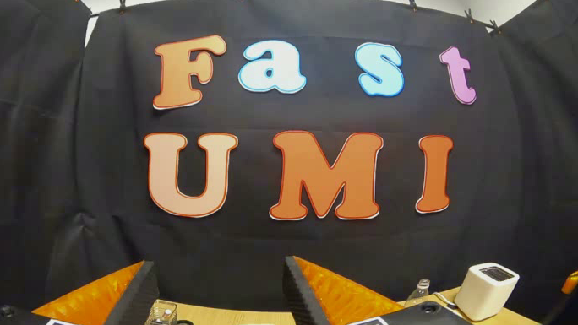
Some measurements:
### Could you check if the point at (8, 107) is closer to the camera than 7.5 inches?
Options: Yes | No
No

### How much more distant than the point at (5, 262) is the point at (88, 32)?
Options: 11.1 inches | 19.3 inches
19.3 inches

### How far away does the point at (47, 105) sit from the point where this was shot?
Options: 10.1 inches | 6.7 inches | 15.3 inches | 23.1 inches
23.1 inches

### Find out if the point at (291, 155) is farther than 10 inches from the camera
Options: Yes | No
Yes

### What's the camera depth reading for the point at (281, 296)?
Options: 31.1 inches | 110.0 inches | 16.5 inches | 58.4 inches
31.1 inches

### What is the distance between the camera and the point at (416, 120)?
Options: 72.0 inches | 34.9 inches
34.9 inches

